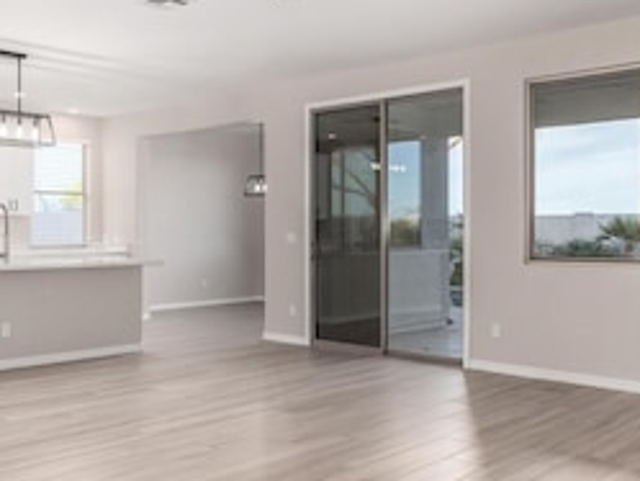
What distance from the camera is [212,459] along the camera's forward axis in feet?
13.1

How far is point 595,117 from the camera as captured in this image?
6.15 m

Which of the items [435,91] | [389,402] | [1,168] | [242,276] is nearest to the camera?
[389,402]

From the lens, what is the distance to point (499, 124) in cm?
653

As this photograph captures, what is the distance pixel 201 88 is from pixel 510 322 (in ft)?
13.4

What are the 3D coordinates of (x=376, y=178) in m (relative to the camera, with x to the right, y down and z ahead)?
(0.51, -0.59, 7.40)

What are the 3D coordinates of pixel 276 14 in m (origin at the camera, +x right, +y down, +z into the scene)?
(-0.32, -1.60, 5.49)

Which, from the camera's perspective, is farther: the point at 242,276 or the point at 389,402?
the point at 242,276

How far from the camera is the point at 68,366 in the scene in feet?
21.2

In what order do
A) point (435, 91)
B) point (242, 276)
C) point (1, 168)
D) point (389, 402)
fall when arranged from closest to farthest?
point (389, 402), point (435, 91), point (1, 168), point (242, 276)

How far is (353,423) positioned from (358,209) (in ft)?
10.2

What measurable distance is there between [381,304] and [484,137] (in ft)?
6.05

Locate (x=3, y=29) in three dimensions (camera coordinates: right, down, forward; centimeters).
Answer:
(-241, -160, 569)

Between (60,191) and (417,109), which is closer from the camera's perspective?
(417,109)

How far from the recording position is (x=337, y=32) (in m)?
6.00

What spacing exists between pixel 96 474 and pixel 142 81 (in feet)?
16.7

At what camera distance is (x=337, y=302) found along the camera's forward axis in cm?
779

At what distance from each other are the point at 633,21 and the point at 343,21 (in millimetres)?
2093

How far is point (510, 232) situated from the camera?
21.4 ft

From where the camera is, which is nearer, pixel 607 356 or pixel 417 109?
pixel 607 356

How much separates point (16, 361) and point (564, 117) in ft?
16.0

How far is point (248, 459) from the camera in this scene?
399cm

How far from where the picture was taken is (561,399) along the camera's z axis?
18.3 ft
